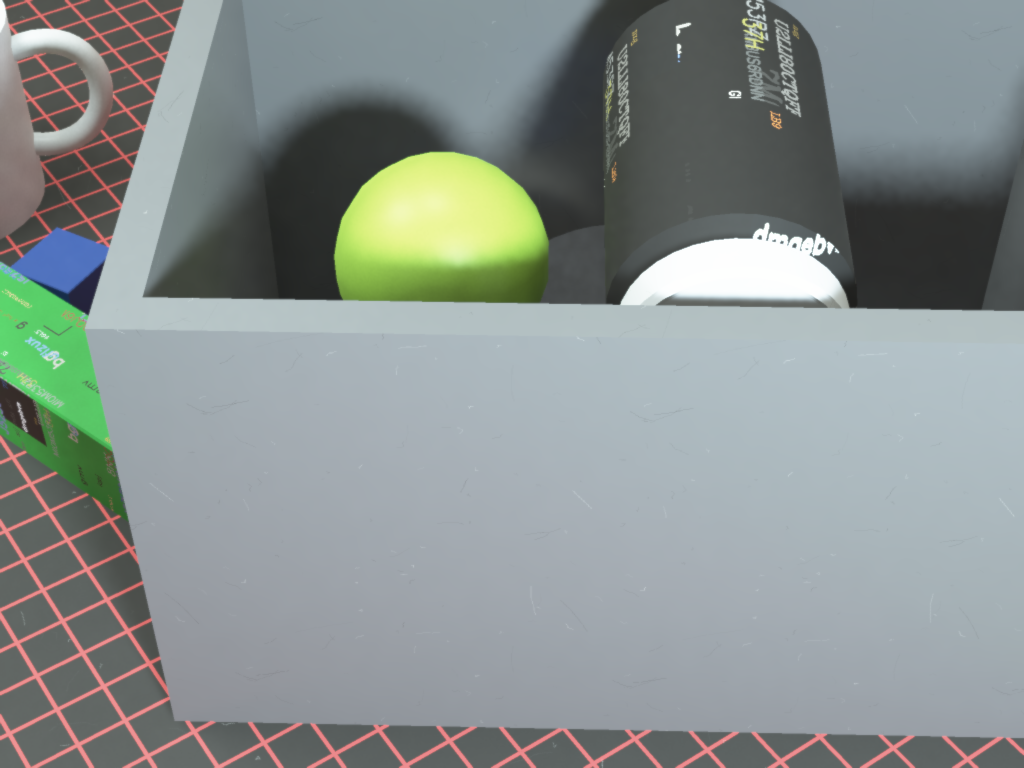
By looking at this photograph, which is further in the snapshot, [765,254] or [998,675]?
[998,675]

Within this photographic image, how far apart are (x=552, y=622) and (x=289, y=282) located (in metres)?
0.22

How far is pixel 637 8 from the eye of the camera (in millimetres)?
589

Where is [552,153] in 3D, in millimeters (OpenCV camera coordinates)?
(15, -84, 632)

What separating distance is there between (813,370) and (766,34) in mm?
130

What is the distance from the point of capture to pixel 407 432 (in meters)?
0.47

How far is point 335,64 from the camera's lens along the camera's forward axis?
0.61 m

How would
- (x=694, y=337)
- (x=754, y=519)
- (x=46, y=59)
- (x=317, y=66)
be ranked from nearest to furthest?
(x=694, y=337) → (x=754, y=519) → (x=317, y=66) → (x=46, y=59)

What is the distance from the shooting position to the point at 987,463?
46.9cm

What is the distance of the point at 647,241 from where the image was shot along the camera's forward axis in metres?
0.47

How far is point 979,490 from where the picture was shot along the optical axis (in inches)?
18.77

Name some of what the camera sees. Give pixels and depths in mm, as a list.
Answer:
- mug (16, 120): 722 mm

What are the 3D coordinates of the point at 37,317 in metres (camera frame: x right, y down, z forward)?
(-0.176, -0.025, 0.646)

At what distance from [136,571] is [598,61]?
0.24m

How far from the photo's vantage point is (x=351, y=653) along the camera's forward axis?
0.53 m

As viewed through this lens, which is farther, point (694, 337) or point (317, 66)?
point (317, 66)

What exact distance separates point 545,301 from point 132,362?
0.503ft

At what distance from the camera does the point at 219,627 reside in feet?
1.73
